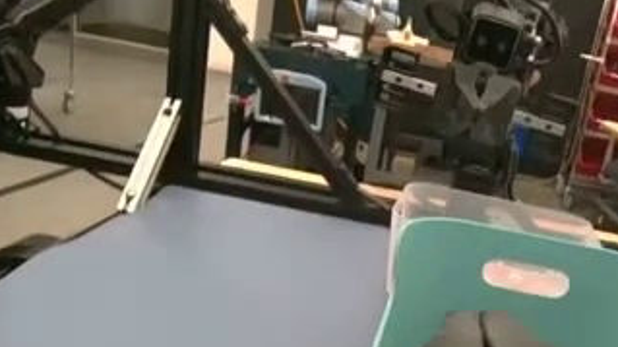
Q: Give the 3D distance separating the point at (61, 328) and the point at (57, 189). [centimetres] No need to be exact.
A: about 305 centimetres
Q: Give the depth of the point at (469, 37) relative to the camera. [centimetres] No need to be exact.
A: about 56 centimetres
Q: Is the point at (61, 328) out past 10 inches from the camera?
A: yes
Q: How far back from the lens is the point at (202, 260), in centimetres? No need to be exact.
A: about 59 centimetres
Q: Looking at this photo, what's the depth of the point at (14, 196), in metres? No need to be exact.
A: about 3.15 metres
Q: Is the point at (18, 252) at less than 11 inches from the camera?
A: no
